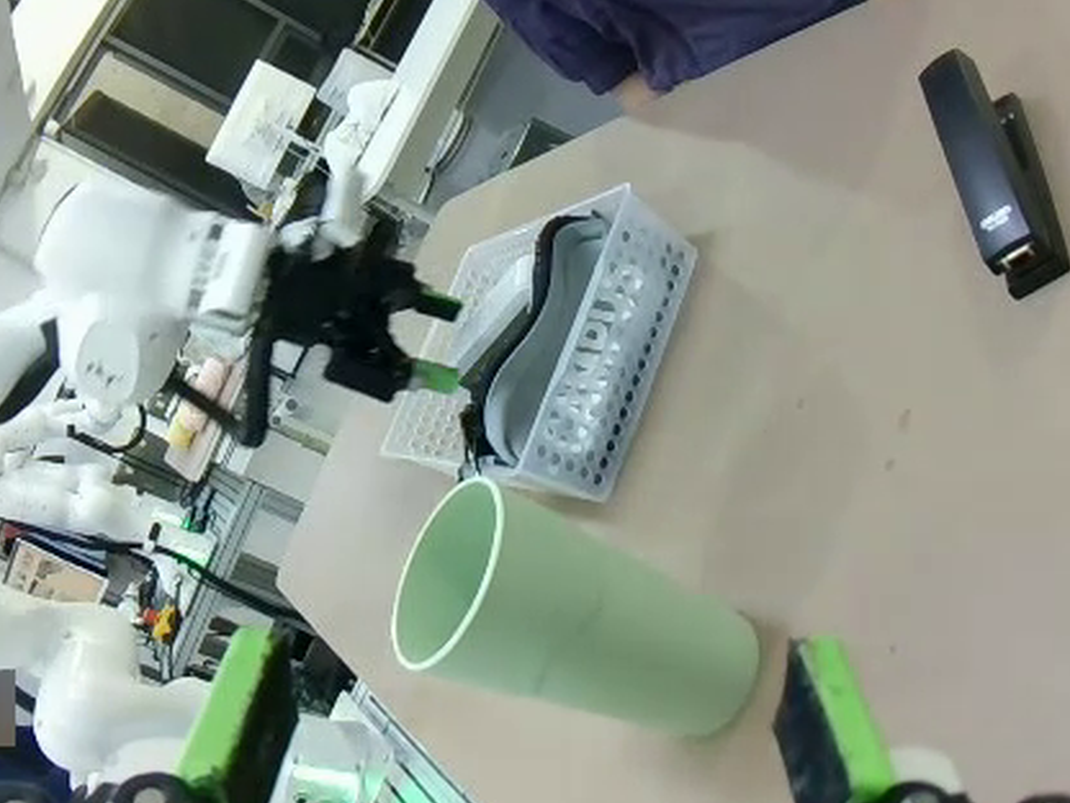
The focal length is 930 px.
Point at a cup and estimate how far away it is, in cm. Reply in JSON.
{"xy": [515, 603], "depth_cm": 35.5}
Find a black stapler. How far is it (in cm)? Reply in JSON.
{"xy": [983, 129], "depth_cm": 36.5}
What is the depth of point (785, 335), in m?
0.52
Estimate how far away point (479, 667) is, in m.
0.36
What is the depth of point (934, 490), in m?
0.37
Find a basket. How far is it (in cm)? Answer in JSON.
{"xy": [600, 384], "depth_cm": 60.4}
